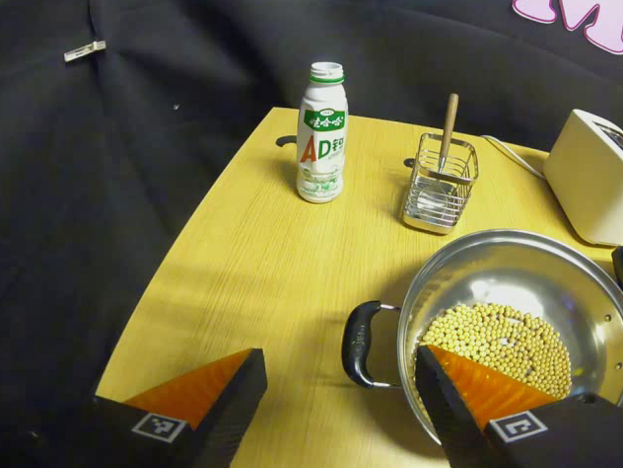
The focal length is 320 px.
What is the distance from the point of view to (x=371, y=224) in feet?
1.26

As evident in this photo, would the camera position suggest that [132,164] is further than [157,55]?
Yes

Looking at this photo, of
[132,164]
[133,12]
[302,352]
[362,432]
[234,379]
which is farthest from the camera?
[132,164]

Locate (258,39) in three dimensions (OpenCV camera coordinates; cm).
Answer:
(-12.2, -45.5, 53.6)

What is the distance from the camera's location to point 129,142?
63.8 cm

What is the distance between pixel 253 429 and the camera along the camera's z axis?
0.21m

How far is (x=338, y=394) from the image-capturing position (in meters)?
0.24

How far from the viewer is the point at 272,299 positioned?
305 millimetres

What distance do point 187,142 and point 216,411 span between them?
2.420ft

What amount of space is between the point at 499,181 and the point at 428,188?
0.22 meters

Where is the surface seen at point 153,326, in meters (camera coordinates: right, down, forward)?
(-0.154, 0.103, 0.268)

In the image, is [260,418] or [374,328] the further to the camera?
[374,328]

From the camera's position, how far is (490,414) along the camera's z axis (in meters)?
0.08

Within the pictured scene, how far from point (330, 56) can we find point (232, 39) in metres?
0.22

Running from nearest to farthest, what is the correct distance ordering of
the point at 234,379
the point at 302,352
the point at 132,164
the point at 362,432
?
the point at 234,379 → the point at 362,432 → the point at 302,352 → the point at 132,164

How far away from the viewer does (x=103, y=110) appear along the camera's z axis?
21.88 inches

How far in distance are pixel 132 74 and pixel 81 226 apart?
0.40 metres

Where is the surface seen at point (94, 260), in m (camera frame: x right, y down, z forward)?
(-0.484, 0.076, 0.580)

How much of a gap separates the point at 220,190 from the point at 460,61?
0.57m

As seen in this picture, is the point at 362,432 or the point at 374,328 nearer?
the point at 362,432

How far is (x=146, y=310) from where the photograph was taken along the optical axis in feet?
0.91

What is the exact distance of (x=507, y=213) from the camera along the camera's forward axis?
1.347ft

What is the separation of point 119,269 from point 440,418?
74.3cm
